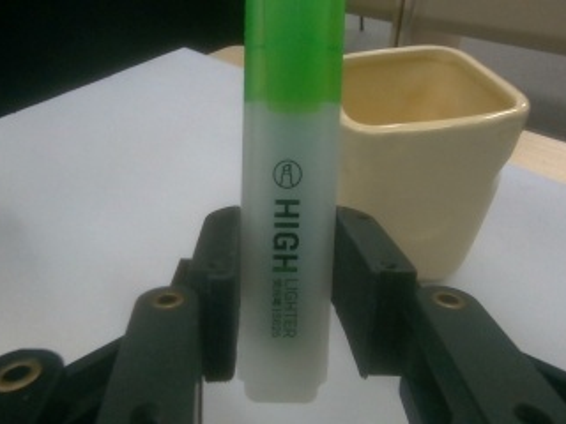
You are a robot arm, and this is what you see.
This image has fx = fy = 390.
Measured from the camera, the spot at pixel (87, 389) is 6.1 centimeters away.
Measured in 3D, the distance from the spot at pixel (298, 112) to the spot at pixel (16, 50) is 66.9 centimeters.
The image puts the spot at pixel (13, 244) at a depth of 27.0 centimeters.
